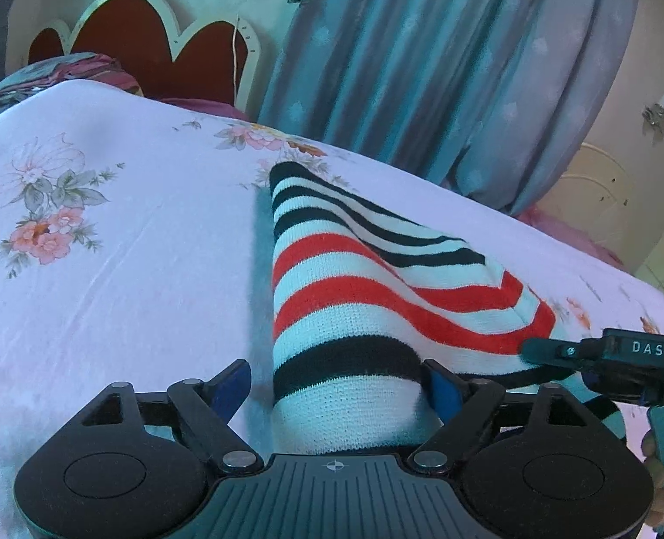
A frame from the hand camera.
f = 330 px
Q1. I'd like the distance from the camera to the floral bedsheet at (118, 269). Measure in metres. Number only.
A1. 0.144

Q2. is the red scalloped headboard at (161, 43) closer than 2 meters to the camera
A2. yes

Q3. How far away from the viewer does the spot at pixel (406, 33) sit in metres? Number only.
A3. 1.048

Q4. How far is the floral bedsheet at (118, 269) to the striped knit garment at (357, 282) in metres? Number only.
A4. 0.122

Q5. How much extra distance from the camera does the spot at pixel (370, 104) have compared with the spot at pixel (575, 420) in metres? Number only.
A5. 1.191

